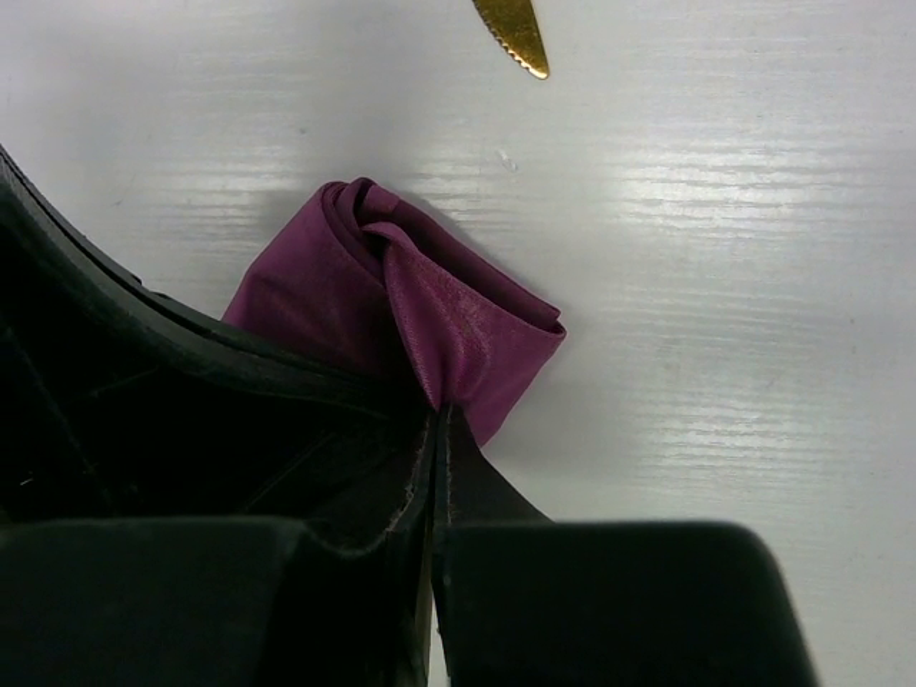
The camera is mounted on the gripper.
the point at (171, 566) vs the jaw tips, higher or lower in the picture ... Lower.
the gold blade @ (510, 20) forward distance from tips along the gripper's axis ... 8.2 centimeters.
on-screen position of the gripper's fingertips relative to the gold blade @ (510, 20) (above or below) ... Below.
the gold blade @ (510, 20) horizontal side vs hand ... Right.
